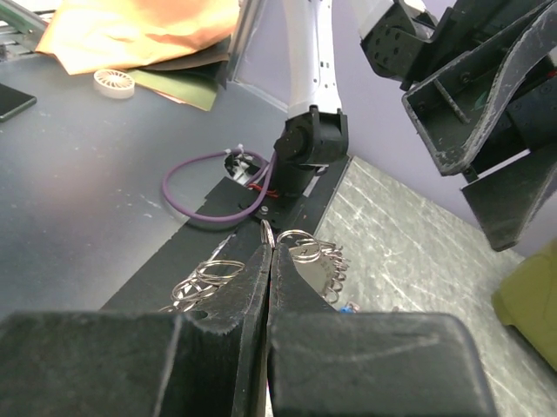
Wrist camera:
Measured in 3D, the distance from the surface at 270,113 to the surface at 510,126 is 55.5 cm.
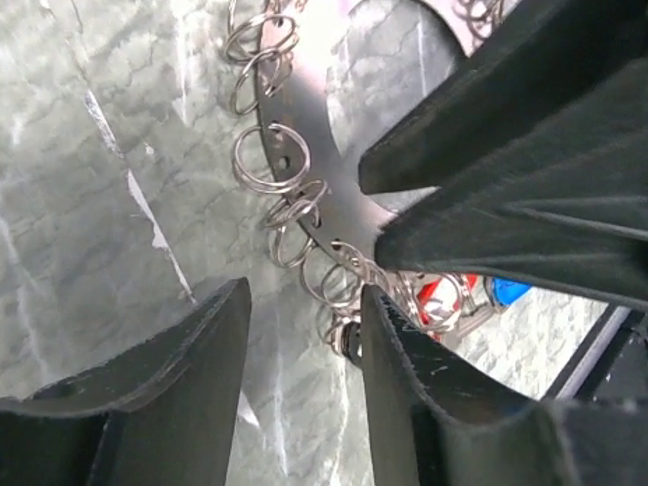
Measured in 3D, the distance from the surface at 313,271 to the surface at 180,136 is 6.3 cm.
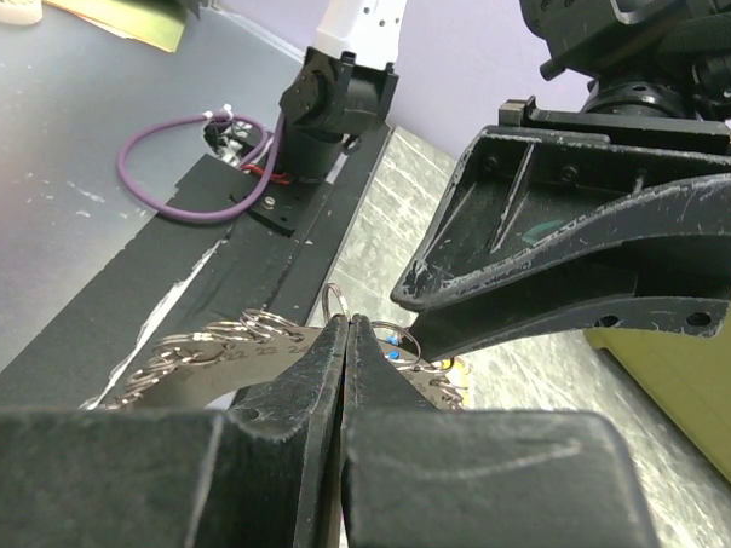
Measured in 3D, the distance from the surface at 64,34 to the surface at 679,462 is 81.6 cm.
